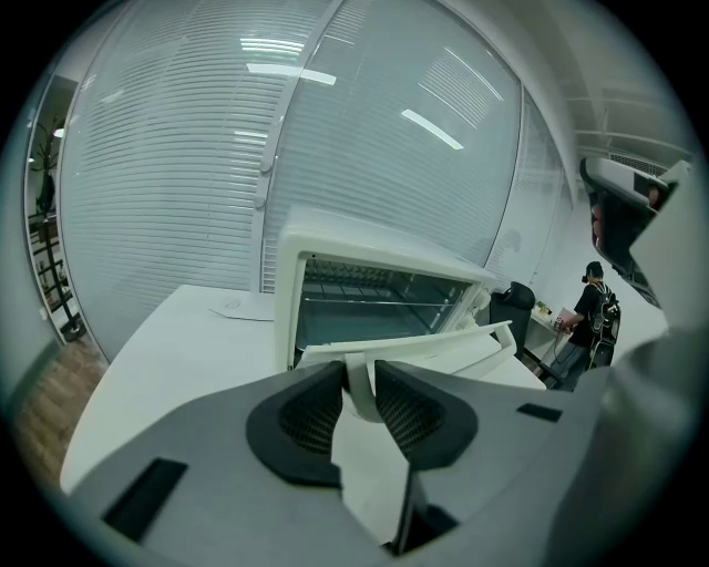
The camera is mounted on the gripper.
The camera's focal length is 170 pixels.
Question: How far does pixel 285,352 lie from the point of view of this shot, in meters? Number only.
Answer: 0.214

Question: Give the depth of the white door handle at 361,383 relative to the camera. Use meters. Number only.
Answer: 0.102

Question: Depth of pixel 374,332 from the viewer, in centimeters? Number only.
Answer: 32.9

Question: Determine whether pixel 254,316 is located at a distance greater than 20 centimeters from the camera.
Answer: yes

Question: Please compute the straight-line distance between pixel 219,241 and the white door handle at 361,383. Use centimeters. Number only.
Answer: 51.5

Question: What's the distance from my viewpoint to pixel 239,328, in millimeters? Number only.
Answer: 335

